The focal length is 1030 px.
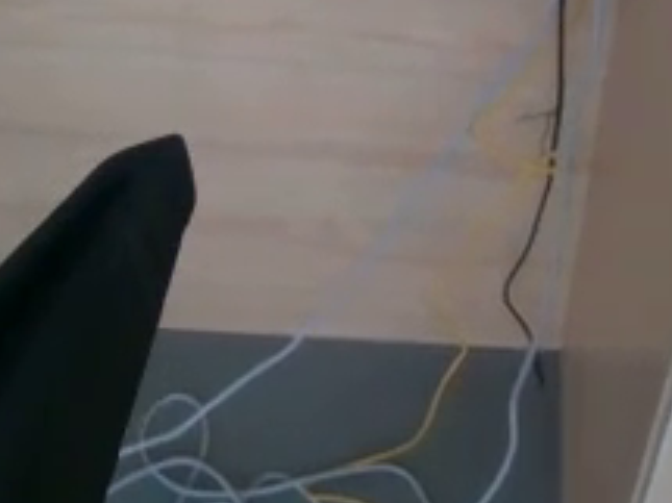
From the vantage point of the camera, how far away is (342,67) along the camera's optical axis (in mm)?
1033

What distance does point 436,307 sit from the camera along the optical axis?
1259mm

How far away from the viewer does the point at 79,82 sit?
1103mm

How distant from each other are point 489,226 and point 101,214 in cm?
105.2

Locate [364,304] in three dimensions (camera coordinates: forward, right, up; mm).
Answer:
(1275, 37, -64)

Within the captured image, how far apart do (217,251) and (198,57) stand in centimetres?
27.5

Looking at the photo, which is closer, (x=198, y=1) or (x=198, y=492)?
(x=198, y=1)

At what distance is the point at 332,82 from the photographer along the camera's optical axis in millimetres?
1048

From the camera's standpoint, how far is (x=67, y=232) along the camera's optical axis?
0.114 m

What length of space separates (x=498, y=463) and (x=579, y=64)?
0.480 m

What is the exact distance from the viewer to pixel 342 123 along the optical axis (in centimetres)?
108.5

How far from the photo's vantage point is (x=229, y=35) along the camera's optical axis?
1.030 m

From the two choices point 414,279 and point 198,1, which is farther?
point 414,279

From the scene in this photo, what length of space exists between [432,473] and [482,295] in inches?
8.50

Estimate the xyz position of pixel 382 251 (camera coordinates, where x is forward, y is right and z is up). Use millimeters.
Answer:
(1208, 57, 0)

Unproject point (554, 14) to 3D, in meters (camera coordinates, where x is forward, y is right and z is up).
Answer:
(0.936, 0.203, 0.222)

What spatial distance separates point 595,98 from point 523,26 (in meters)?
0.099

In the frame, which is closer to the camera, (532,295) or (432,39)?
(432,39)

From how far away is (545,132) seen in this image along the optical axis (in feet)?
3.379

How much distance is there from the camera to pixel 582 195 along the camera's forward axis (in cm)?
105.6
